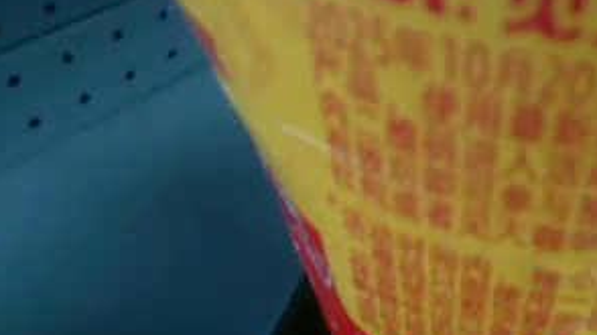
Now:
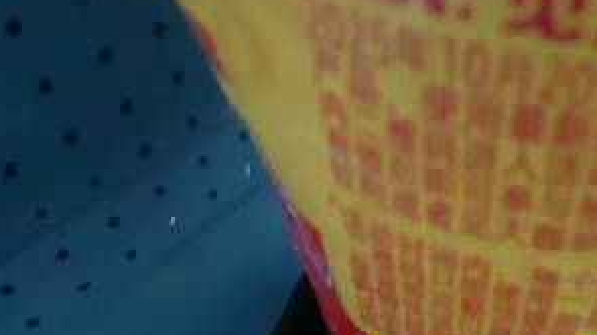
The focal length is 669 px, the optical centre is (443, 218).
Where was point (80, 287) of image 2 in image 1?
[30, 122]
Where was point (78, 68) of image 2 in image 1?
out of view
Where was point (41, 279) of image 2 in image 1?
out of view
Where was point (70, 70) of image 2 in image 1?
out of view
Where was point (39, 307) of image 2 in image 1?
out of view
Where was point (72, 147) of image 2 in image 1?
out of view
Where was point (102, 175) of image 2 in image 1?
[58, 3]
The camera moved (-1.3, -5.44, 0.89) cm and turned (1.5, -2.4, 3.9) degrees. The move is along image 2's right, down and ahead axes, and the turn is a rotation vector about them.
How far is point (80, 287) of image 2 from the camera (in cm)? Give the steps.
Same point in image 1: (30, 122)
Lens distortion: small
Corrected for the turn = (30, 122) rotated by (-1.5, 2.4, -3.9) degrees = (64, 168)
Shift in y = 168 − 287 = -119 px
Pixels from centre = 168 − 218 = -50 px
Depth = (focal length × move down − pixels from centre × move ahead) ÷ shift = (669 × (-5.44) − (-50) × 0.89) ÷ (-119) = (-3639.36 − (-44.5)) ÷ (-119) = -3594.86 ÷ (-119) = 30.2 cm
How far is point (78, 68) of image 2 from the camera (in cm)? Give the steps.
Same point in image 1: out of view, so can't triangulate
Depth by eye ≈ 24.6 cm
